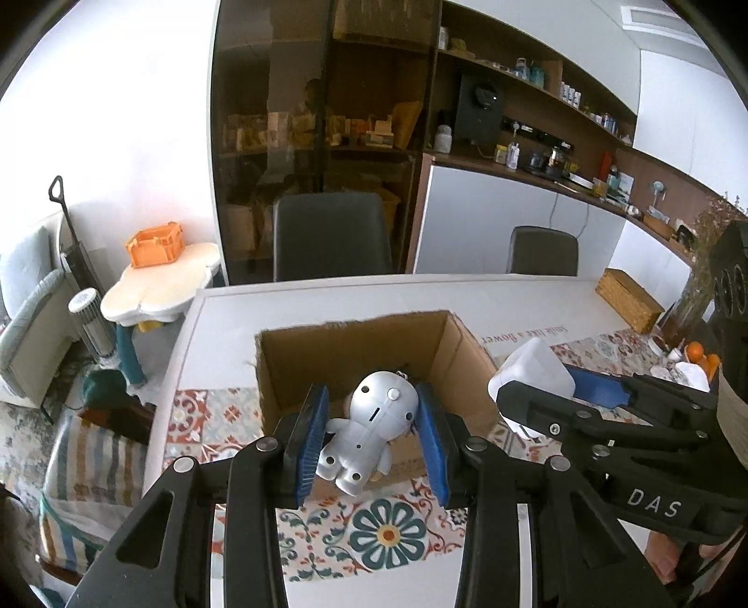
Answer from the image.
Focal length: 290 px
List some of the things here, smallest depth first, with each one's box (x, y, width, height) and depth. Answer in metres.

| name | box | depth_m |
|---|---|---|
| cardboard box | [256, 311, 242, 188] | 0.381 |
| black chair | [507, 226, 71, 50] | 0.784 |
| black chair | [273, 192, 119, 90] | 0.881 |
| orange plastic basket | [125, 222, 60, 46] | 1.072 |
| cardboard box | [223, 204, 35, 57] | 1.094 |

